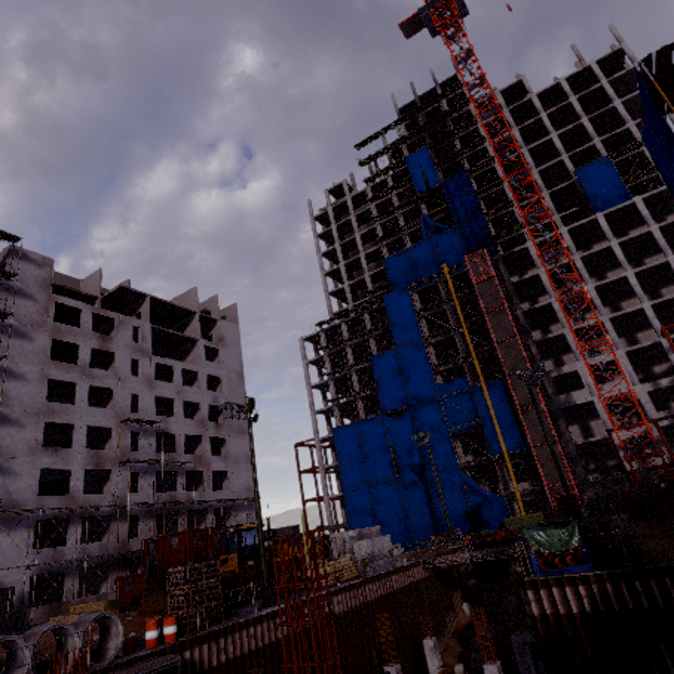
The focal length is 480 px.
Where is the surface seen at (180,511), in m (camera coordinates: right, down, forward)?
(-16.64, 18.26, 50.70)

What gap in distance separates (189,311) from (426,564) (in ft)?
134

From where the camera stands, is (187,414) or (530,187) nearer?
(187,414)

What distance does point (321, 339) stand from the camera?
74135 mm

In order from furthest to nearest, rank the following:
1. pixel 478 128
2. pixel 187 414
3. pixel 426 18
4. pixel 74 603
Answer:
pixel 478 128 > pixel 426 18 > pixel 187 414 > pixel 74 603

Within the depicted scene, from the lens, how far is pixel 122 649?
19166mm

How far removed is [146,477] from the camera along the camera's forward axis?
159ft

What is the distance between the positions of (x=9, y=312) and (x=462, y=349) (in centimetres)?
5017

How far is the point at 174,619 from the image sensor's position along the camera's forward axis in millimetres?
20825

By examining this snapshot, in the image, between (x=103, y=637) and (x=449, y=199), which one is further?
(x=449, y=199)

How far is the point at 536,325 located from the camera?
62.1 metres

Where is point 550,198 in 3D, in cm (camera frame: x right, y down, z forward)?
(2934, -1940, 6641)

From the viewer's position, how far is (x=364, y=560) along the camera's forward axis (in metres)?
35.6

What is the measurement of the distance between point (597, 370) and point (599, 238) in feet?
54.4

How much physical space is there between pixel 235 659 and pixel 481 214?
60465 mm

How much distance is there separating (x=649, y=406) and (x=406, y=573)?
103ft

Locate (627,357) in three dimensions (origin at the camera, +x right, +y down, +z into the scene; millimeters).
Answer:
(32417, 2026, 55733)

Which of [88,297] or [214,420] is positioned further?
[214,420]

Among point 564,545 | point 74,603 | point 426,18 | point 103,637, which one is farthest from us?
point 426,18

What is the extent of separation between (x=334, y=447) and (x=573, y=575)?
54.2 meters

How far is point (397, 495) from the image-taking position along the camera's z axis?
60.7 metres

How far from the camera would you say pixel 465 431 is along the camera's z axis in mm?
58575

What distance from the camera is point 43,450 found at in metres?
40.4
